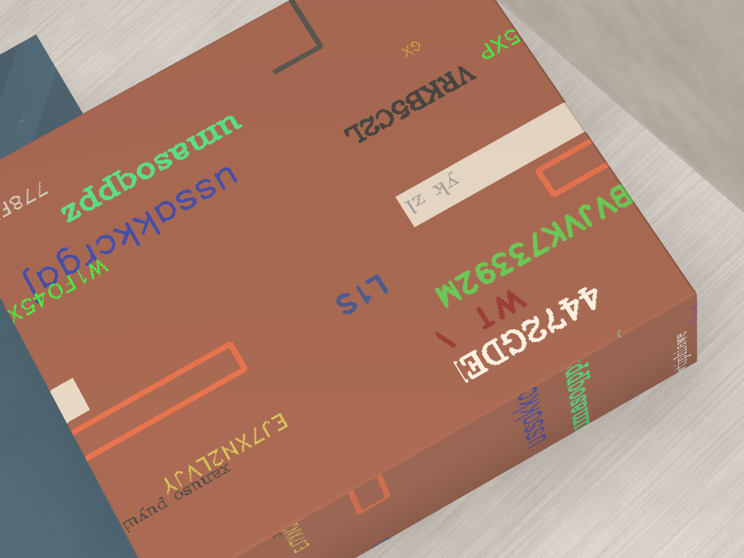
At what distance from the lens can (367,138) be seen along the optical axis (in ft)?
2.594

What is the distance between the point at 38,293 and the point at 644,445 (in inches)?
8.38

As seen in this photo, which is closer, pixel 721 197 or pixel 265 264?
pixel 265 264

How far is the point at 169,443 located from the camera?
757mm

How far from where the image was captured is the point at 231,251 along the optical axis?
0.781 metres

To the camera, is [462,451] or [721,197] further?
[721,197]

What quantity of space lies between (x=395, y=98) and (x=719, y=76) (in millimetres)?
346

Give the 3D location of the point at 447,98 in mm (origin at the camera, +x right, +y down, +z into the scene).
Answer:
(26, -61, 793)

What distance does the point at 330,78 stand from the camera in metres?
0.802

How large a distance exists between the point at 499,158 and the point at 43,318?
6.36 inches

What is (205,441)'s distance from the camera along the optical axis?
755 millimetres

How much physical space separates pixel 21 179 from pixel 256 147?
8.2 cm

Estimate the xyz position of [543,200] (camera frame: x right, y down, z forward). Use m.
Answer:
(0.057, -0.026, 0.773)

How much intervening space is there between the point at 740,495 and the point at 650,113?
454mm

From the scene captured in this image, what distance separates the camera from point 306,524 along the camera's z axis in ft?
2.452

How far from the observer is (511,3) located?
1.265m

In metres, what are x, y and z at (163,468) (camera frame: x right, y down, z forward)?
(-0.067, 0.061, 0.753)

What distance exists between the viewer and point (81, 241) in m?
0.789

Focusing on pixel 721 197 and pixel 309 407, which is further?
pixel 721 197

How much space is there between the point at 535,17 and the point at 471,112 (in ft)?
1.541

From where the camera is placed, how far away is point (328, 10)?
81.2 cm
